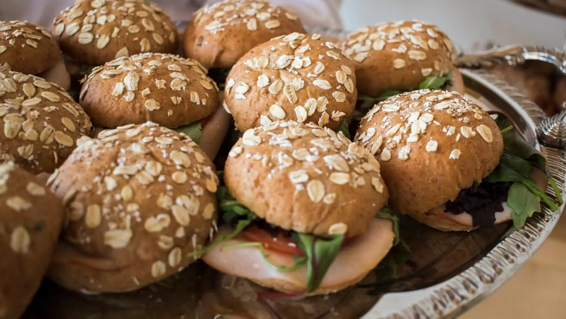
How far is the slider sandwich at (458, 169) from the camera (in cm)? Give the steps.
Edge pixels: (360, 121), (562, 202)
Physical size ≈ 12.0 cm
Size in pixels = √((562 - 360)² + (202 - 121)²) = 218 px
Focal length ≈ 530 px
Depth = focal length × physical size / size in pixels = 530 × 12.0 / 218 = 29.2 cm
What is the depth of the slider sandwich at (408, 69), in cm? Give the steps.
Edge pixels: (355, 72), (456, 50)
Physical size ≈ 7.3 cm
Size in pixels = √((456 - 355)² + (72 - 50)²) = 103 px
Depth = focal length × physical size / size in pixels = 530 × 7.3 / 103 = 37.6 cm
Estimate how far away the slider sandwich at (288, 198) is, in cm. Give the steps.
Edge pixels: (210, 242), (396, 242)
Physical size ≈ 8.8 cm
Size in pixels = 396 - 210 = 186 px
Depth = focal length × physical size / size in pixels = 530 × 8.8 / 186 = 25.1 cm
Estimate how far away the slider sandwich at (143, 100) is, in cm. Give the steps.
Edge pixels: (83, 81), (229, 126)
Physical size ≈ 9.3 cm
Size in pixels = √((229 - 83)² + (126 - 81)²) = 153 px
Depth = focal length × physical size / size in pixels = 530 × 9.3 / 153 = 32.2 cm
